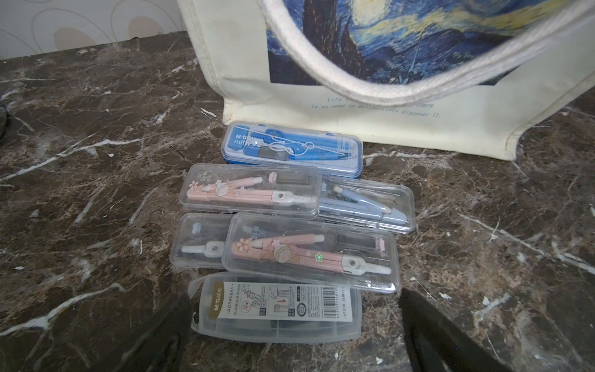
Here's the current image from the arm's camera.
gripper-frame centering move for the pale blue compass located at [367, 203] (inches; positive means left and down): [-2.9, +0.9]
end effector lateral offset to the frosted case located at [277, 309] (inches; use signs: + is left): +0.6
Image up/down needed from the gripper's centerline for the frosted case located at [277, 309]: down
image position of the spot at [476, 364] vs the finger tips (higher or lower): lower
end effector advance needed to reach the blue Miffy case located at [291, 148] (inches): 6.5
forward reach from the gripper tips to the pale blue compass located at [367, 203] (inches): 4.7
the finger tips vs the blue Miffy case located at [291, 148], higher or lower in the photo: lower
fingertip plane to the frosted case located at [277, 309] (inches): 1.6
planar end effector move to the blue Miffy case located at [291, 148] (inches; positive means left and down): [+0.2, -0.7]
